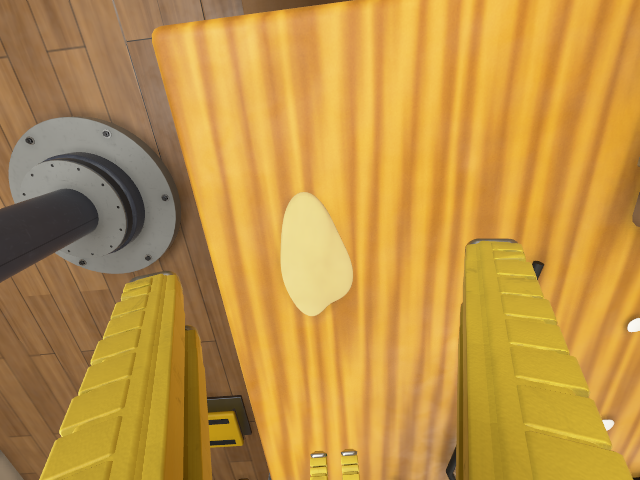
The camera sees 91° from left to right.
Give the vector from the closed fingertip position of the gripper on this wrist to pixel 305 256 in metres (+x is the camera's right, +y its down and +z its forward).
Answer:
(-0.017, -0.008, 0.194)

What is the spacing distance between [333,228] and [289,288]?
0.09 metres

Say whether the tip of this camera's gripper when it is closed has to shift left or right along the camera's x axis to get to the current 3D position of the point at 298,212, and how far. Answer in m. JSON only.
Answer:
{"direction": "left", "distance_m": 0.023}

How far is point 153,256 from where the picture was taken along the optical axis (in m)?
1.13

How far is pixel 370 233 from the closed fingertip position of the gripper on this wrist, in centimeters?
20.0

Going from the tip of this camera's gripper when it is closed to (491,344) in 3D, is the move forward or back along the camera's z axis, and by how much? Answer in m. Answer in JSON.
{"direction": "back", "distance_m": 0.067}

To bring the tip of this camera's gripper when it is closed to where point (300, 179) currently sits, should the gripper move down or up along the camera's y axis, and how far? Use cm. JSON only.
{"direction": "up", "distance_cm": 8.6}

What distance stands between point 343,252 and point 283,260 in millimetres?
66

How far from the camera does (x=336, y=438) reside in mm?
466

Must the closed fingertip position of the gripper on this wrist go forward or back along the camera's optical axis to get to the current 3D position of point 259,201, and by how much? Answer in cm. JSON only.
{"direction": "forward", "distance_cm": 17.8}

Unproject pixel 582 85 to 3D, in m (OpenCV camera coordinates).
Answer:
(0.231, -0.136, 0.277)

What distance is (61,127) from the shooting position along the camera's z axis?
3.136ft

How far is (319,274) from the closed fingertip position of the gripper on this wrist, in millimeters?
204

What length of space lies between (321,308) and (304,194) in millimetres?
136

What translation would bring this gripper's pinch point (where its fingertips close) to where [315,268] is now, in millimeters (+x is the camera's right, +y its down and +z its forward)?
(-6, 6, 200)

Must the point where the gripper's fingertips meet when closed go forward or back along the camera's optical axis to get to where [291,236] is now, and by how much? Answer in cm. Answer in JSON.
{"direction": "forward", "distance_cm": 18.6}

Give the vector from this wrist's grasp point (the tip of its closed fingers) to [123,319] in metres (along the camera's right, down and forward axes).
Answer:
(-0.067, 0.001, -0.039)

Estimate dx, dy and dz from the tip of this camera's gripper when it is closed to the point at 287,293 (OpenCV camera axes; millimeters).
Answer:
(-39, 37, 222)

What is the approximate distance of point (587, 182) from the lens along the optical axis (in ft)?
1.02

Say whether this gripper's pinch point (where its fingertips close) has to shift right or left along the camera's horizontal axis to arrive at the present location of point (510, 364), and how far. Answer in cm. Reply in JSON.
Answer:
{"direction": "right", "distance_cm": 4.2}
